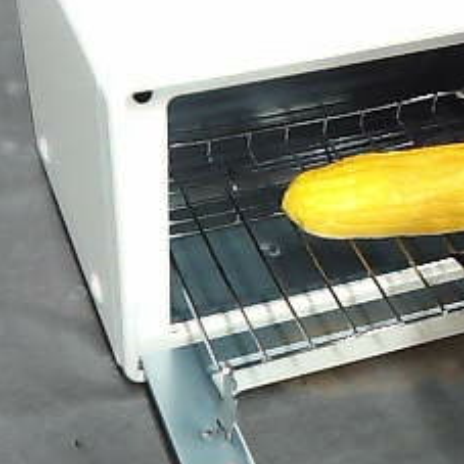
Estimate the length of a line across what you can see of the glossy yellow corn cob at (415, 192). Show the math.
Actual span ≈ 3.9 cm
Edges: (411, 150), (420, 234)
Span in pixels = √((420 - 411)² + (234 - 150)²) = 84 px
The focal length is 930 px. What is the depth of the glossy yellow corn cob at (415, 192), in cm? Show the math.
Depth = focal length · actual span / span in pixels = 930 · 3.9 / 84 = 43.2 cm
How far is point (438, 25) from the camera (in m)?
0.37
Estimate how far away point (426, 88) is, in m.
0.57
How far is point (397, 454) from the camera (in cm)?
47.6
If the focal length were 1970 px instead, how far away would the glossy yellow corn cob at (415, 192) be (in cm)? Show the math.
Depth = focal length · actual span / span in pixels = 1970 · 3.9 / 84 = 91.5 cm
